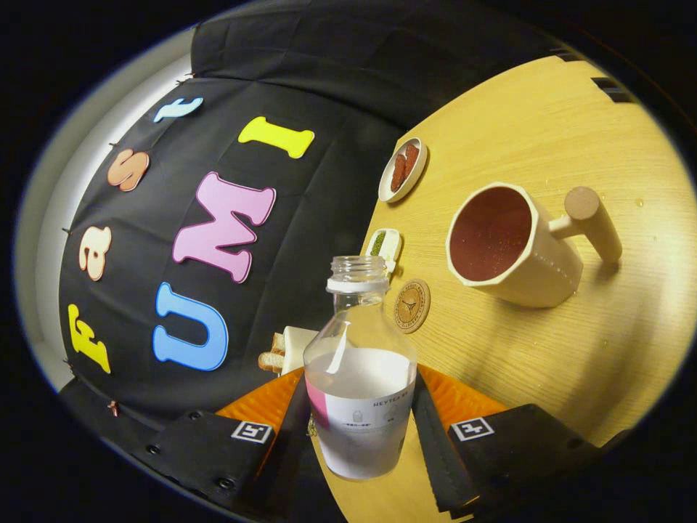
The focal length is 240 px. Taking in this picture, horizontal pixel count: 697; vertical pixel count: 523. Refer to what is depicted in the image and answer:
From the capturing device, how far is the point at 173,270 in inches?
25.26

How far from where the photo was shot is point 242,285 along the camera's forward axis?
69.8cm

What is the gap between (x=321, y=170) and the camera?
0.800 metres

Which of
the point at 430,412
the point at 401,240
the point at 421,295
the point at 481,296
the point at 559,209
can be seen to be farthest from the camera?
the point at 401,240

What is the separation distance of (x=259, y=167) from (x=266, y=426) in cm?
86.6

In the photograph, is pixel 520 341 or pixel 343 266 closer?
pixel 343 266

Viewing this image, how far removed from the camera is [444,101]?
2.378 feet

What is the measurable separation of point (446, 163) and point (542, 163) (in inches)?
9.25

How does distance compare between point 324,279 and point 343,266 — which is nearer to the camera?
point 343,266

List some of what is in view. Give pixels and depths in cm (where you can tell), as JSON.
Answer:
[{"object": "clear uncapped bottle", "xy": [360, 363]}, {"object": "small oval dish", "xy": [404, 169]}, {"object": "small round brown coaster", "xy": [412, 306], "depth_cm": 36.2}, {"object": "cream cup", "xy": [510, 248]}, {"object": "white holder", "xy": [291, 354], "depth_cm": 36.4}, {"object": "little white dish", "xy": [385, 245], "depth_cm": 46.9}]

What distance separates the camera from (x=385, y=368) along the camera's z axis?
0.097m

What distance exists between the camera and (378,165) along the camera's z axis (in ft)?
2.833

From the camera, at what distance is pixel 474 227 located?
16.7 cm

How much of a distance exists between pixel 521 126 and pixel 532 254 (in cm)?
30.8

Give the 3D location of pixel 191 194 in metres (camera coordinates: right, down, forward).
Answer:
(-0.558, -0.275, 0.675)

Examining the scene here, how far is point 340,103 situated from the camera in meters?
0.856

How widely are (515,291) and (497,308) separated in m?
0.103

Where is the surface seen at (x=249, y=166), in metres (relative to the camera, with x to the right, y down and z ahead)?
(-0.357, -0.388, 0.735)
